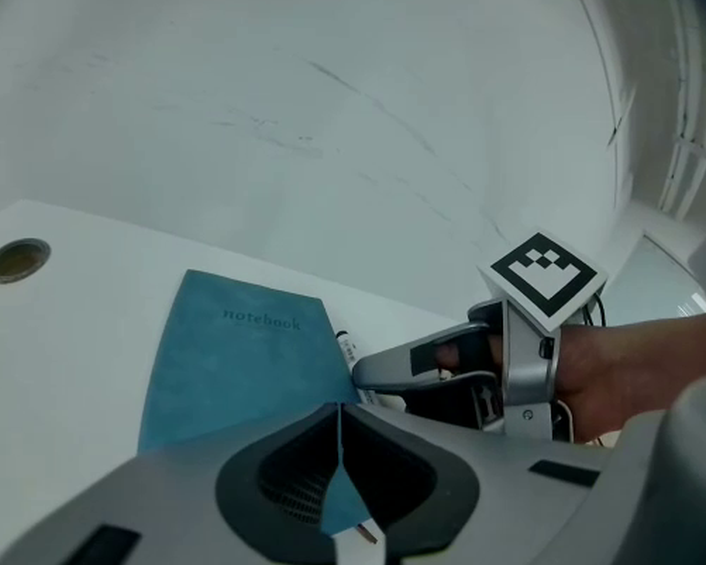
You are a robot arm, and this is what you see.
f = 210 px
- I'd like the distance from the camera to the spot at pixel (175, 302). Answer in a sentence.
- The z-distance from the camera to the spot at pixel (175, 302) is 13.7 centimeters.
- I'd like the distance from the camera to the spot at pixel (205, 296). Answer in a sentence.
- The z-distance from the camera to the spot at pixel (205, 296) is 15.9 centimeters.
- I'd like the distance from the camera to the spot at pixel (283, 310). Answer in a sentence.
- The z-distance from the camera to the spot at pixel (283, 310) is 20.1 centimeters.
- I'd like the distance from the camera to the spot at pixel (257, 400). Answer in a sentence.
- The z-distance from the camera to the spot at pixel (257, 400) is 11.6 centimeters.
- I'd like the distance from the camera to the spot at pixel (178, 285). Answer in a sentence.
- The z-distance from the camera to the spot at pixel (178, 285) is 16.1 centimeters.
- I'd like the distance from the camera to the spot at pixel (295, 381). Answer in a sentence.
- The z-distance from the camera to the spot at pixel (295, 381) is 14.4 centimeters.
